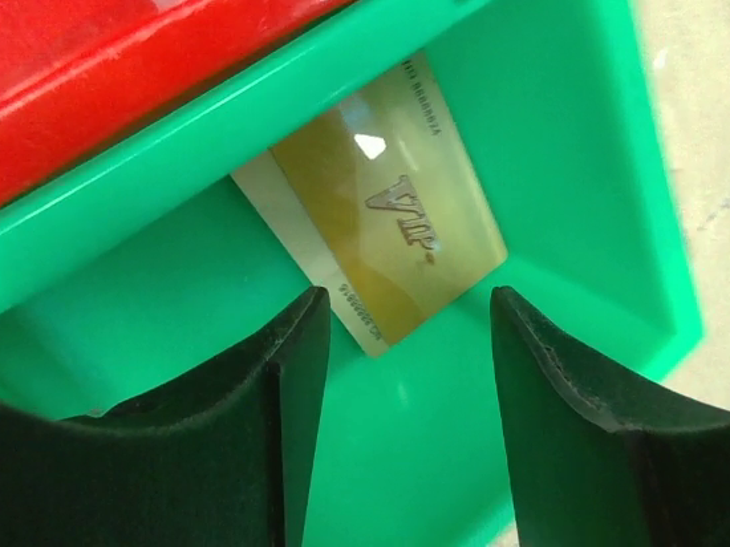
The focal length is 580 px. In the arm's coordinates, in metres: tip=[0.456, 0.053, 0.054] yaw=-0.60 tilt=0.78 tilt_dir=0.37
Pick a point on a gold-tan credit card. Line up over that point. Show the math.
Gold-tan credit card: at (364, 191)
Going straight down, the gripper lands at: (354, 260)
Offset right in the picture ~ 0.003 m
Offset up in the picture ~ 0.022 m
Picture right, in the arm's axes = (cos(yaw), sin(yaw)) = (cos(-0.60), sin(-0.60)) = (0.825, -0.565)
Picture up, in the arm's axes = (-sin(yaw), cos(yaw)) = (0.565, 0.825)
Move = offset right * picture right + offset up * picture up = 0.003 * (0.825, -0.565) + 0.022 * (0.565, 0.825) = (0.015, 0.016) m
Target = tip + move = (0.456, 0.053) + (0.015, 0.016) = (0.471, 0.069) m
Distance to move = sqrt(0.015**2 + 0.016**2) = 0.022 m
Lined up before the move (within 0.02 m)? 0.022 >= 0.02, so no
